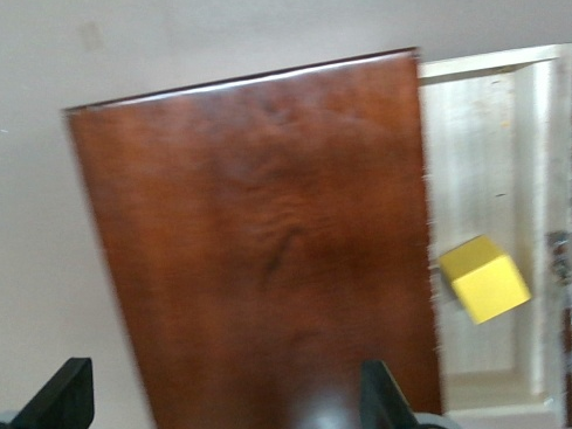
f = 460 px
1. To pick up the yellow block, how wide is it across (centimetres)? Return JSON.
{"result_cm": 5.2}
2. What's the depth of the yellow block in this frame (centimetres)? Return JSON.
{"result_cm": 38.0}
